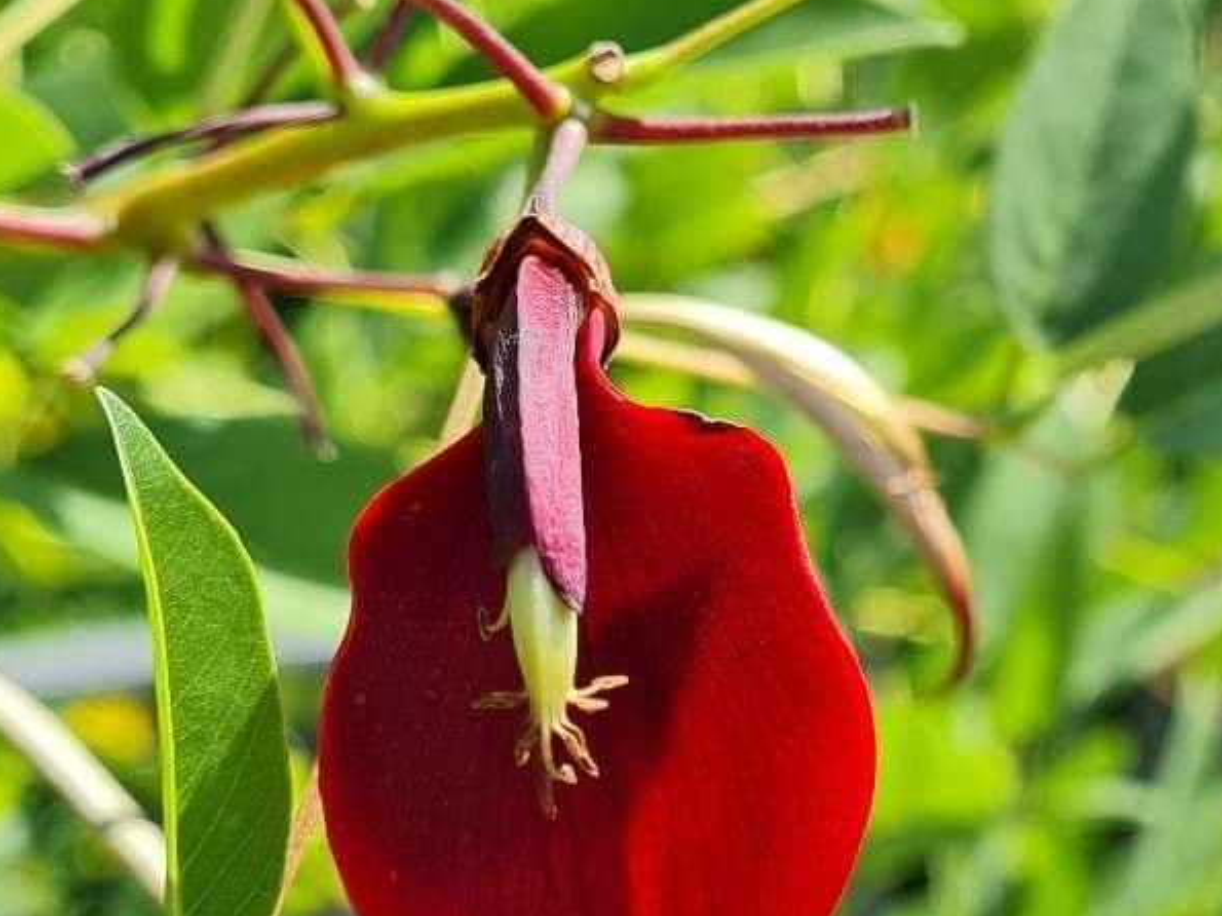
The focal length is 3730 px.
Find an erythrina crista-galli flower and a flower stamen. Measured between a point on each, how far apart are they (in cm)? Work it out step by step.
Erythrina crista-galli flower: pixel (586, 676), depth ≈ 24.2 cm
Flower stamen: pixel (545, 680), depth ≈ 22.3 cm
Difference in the image plane ≈ 0.2 cm
Depth difference = 24.2 - 22.3 = 1.9 cm
Total distance = √(difference in the image plane² + depth difference²) = √(0.2² + 1.9²) = 1.9 cm
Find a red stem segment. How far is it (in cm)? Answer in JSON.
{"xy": [748, 126], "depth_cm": 25.5}
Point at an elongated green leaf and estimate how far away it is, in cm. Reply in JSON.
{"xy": [206, 723], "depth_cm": 23.6}
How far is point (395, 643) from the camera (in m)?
0.232
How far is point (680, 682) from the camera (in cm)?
23.7
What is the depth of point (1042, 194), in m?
0.358
